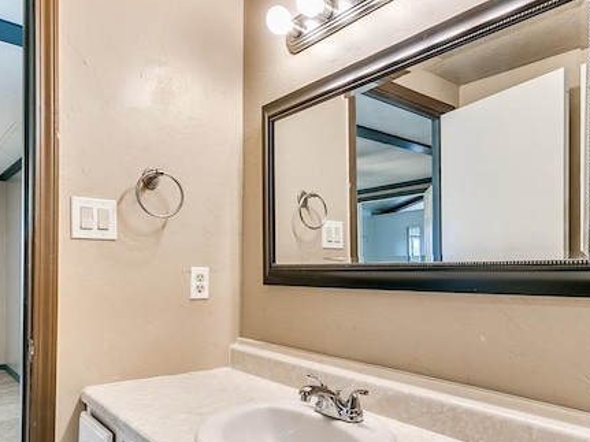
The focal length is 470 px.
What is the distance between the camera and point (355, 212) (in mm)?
1322

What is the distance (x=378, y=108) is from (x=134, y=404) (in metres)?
1.01

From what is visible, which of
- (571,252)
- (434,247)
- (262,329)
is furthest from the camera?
(262,329)

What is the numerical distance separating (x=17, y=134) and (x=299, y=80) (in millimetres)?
3260

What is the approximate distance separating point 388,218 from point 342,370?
1.41 ft

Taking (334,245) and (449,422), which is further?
(334,245)

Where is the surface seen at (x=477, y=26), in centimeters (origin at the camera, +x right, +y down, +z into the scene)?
(40, -43, 101)

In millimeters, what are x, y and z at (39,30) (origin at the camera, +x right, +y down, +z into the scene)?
(-700, -523, 1408)

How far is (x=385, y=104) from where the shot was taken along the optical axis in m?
1.25

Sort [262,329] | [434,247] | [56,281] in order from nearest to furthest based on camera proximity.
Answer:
1. [434,247]
2. [56,281]
3. [262,329]

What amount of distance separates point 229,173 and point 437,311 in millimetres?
975

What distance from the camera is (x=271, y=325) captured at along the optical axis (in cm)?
158

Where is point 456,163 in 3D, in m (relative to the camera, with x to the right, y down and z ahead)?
(0.38, -0.13, 1.07)

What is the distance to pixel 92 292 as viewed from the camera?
1438mm

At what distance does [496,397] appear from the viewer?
0.91 meters

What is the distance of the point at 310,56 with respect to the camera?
1.51m

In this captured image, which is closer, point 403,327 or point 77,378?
point 403,327

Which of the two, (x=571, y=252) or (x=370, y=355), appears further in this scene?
(x=370, y=355)

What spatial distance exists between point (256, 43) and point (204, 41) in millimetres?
182

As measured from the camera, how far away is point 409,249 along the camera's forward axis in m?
1.15

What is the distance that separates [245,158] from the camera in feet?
5.83

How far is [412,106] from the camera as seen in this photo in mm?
1174

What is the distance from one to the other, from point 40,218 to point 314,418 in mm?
914
